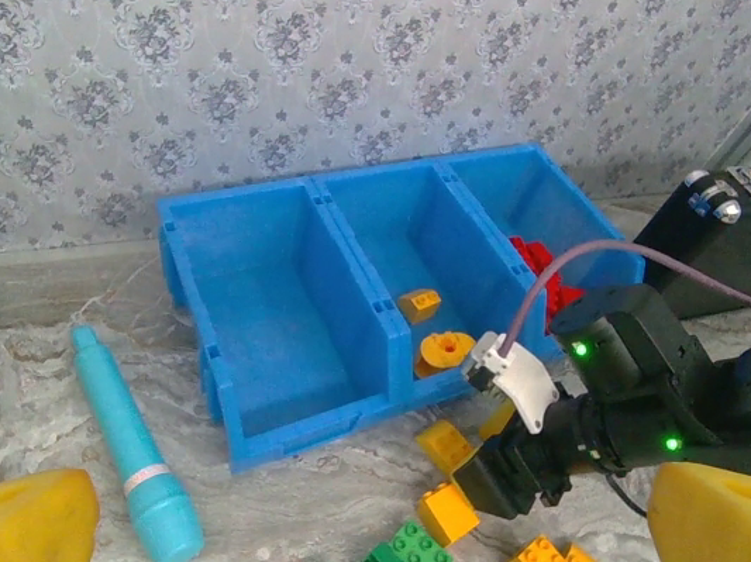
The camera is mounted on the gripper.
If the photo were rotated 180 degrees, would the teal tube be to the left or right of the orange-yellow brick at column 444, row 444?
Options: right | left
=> right
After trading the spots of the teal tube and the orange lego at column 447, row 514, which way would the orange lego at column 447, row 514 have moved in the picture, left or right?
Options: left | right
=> left
